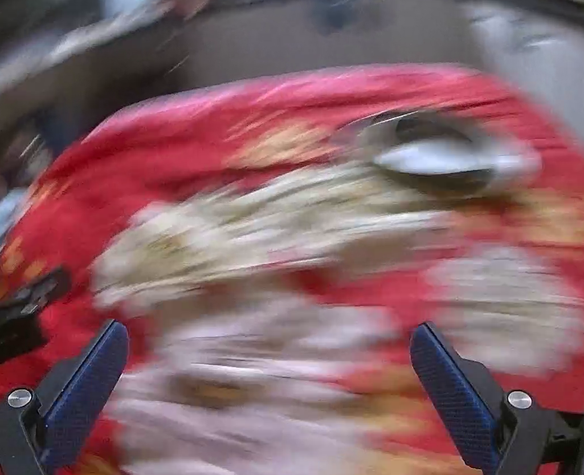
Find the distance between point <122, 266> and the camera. about 9.8in
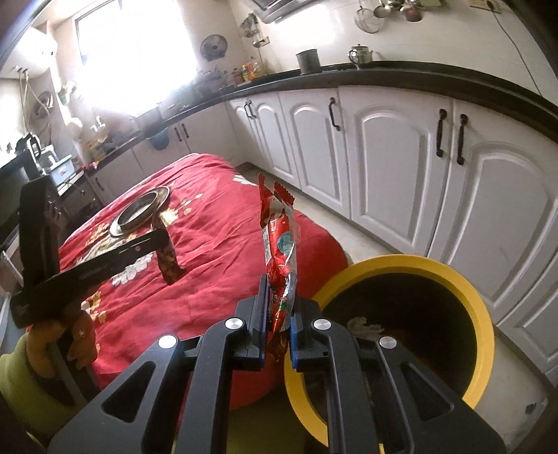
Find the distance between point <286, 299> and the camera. about 3.7in
